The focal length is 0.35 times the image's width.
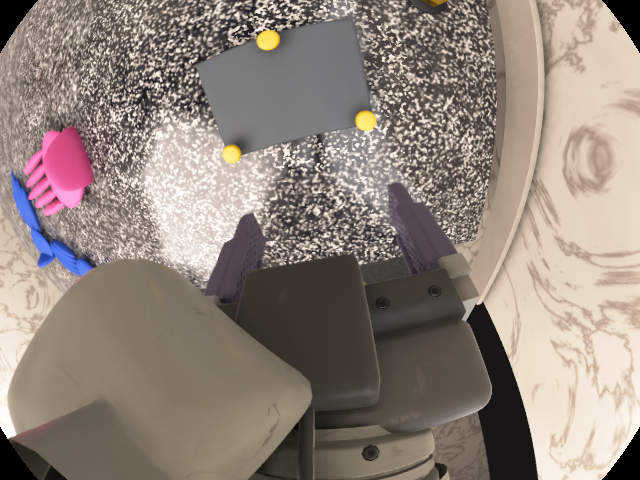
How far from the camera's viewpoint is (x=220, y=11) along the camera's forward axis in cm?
17.4

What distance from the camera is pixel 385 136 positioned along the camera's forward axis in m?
0.32

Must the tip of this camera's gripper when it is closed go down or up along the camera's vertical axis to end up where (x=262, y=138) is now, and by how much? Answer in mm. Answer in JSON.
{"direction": "up", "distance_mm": 126}

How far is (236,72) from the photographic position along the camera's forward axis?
0.22 m

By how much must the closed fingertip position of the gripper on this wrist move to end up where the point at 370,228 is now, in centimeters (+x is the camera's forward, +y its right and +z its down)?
(28.2, 9.9, -0.4)

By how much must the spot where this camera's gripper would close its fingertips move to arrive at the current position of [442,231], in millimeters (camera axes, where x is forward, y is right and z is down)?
(-60, 57, 15)

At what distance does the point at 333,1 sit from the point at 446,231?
48.9 cm

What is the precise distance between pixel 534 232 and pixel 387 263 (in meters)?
1.41

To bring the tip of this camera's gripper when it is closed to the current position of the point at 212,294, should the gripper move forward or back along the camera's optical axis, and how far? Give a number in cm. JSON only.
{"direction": "back", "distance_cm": 5.8}

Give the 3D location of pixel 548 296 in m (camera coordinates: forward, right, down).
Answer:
(0.307, 0.525, 0.130)

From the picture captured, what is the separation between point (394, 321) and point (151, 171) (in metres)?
0.47

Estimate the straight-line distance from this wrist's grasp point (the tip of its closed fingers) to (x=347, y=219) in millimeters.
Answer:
272

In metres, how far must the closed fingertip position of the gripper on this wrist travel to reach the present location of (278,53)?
0.23

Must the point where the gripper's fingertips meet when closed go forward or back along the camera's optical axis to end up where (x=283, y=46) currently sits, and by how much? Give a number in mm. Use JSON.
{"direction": "forward", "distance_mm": 48}

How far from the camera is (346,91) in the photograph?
249 millimetres

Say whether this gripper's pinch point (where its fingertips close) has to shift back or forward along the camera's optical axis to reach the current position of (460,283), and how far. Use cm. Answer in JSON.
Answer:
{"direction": "back", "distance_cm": 8.3}

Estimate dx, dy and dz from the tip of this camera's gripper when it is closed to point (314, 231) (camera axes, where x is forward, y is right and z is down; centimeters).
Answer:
(28.3, -1.3, 0.2)

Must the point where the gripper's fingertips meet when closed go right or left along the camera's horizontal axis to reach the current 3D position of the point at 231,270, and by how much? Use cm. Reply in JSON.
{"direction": "left", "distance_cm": 4.9}

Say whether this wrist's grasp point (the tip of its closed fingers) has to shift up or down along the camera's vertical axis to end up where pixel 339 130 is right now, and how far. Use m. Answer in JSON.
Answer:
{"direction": "up", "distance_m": 0.150}

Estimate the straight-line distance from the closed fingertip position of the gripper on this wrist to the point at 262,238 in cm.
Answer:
4.8
